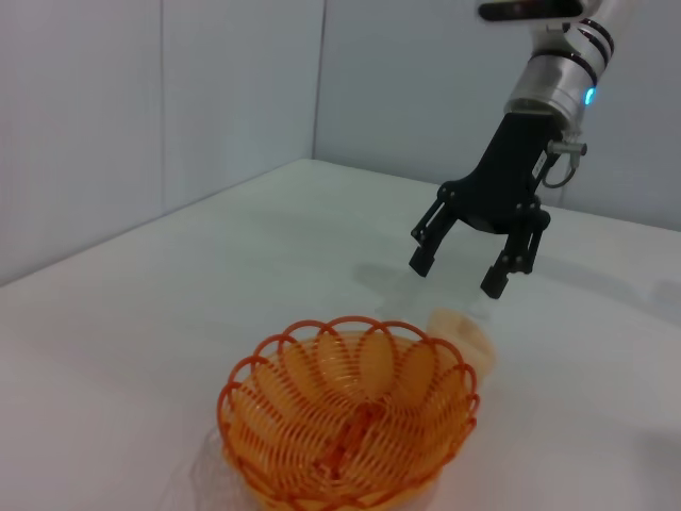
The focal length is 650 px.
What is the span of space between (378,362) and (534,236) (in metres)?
0.15

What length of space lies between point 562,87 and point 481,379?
0.727 ft

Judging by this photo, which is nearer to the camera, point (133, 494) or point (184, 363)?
point (133, 494)

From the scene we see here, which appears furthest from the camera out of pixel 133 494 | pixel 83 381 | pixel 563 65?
pixel 563 65

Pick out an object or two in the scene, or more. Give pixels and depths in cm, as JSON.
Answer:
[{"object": "basket", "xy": [242, 427], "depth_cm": 33.3}, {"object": "pastry", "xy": [465, 335], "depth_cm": 44.4}]

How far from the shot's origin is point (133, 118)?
59.3 cm

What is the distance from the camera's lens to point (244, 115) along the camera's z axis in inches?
30.21

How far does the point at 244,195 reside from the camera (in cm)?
77.6

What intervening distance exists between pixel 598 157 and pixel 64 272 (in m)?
0.65

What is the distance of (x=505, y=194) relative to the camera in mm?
462

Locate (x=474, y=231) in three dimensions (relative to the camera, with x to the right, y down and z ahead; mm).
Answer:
(161, -31, 744)

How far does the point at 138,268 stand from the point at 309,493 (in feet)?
1.00

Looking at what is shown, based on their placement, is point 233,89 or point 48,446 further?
point 233,89

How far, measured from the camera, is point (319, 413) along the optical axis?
1.227 ft

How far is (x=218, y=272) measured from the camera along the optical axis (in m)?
0.57

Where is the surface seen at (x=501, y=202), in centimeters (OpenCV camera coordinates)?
(11.9, -3.9, 46.1)

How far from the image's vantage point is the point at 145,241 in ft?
2.02

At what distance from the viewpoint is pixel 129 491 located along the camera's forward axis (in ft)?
1.05
